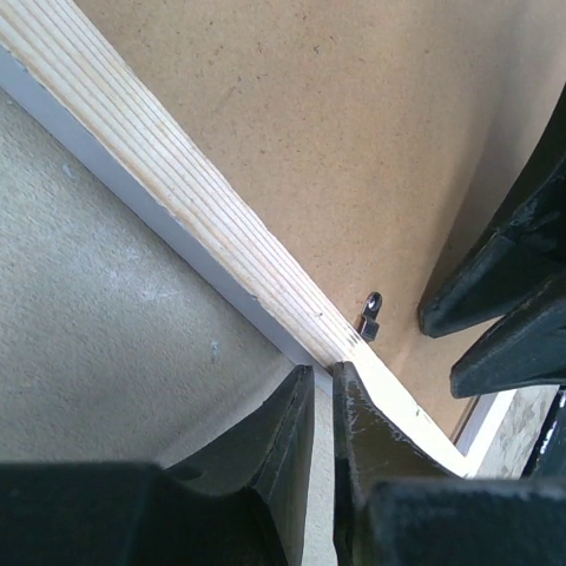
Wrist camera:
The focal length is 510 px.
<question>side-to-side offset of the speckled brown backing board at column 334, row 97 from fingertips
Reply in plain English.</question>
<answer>To be in line with the speckled brown backing board, the fingertips should slide 3mm right.</answer>
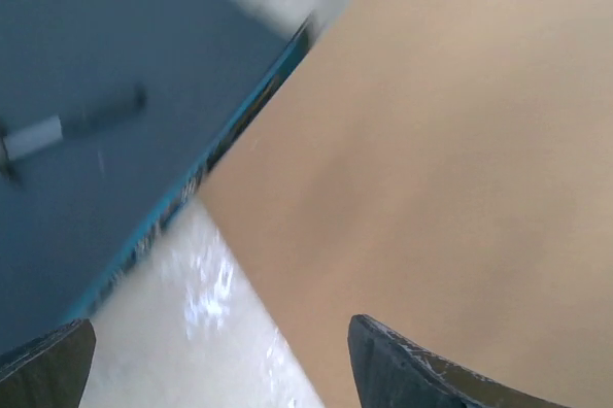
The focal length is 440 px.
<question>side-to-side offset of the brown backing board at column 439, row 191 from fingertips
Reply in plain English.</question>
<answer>To be in line with the brown backing board, the fingertips should slide 167mm right.</answer>
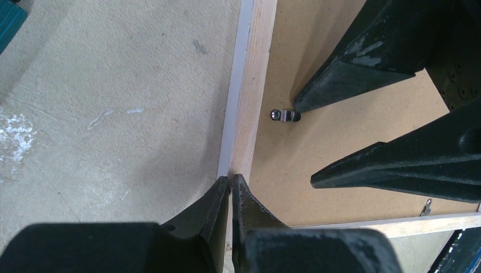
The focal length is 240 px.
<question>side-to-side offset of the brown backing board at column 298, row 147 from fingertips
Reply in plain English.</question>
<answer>To be in line with the brown backing board at column 298, row 147, the fingertips should slide 47mm right.</answer>
